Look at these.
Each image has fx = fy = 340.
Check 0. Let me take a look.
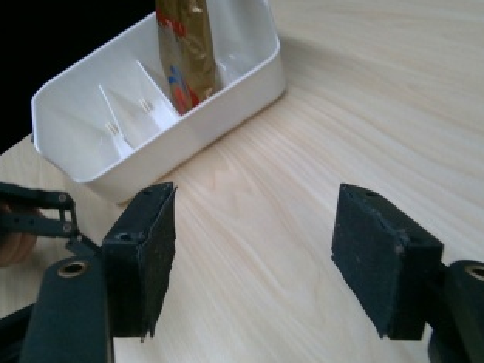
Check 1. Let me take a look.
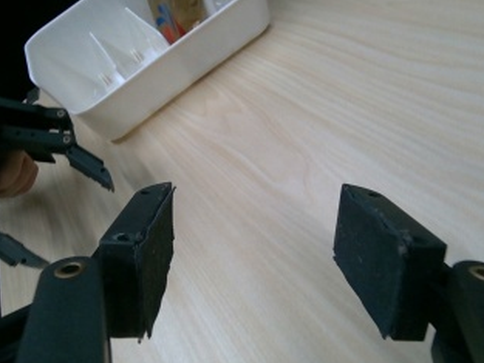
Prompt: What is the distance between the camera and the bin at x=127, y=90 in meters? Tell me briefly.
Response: The depth is 0.299 m.

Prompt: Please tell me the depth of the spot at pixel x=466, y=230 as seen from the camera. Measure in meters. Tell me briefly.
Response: It's 0.173 m away.

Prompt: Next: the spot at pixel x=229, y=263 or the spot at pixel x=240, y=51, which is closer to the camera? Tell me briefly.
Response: The spot at pixel x=229, y=263 is closest.

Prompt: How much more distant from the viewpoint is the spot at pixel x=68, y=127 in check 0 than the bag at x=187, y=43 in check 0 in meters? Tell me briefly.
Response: 0.073 m more distance.

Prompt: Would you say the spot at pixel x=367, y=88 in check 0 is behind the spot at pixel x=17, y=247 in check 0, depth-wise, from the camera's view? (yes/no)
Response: Yes

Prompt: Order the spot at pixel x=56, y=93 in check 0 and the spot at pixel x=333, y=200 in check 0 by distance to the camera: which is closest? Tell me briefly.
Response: The spot at pixel x=333, y=200 in check 0 is the nearer one.

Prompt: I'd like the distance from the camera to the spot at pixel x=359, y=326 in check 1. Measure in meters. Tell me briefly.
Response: It's 0.165 m away.

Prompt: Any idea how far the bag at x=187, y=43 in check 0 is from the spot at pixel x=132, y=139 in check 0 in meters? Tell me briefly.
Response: My estimate is 0.123 m.

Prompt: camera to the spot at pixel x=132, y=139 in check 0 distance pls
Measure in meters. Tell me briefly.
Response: The depth is 0.356 m.

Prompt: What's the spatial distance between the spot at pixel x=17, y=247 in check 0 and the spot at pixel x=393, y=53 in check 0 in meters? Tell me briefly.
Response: Approximately 0.372 m.

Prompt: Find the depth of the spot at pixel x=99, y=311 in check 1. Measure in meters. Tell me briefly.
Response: It's about 0.055 m away.

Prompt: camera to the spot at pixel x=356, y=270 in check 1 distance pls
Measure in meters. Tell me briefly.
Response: About 0.090 m from the camera.

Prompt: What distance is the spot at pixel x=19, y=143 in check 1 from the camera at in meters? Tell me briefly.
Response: The camera is 0.231 m from the spot at pixel x=19, y=143 in check 1.

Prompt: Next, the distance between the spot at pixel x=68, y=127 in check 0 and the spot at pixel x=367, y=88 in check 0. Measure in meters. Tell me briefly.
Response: Around 0.311 m.

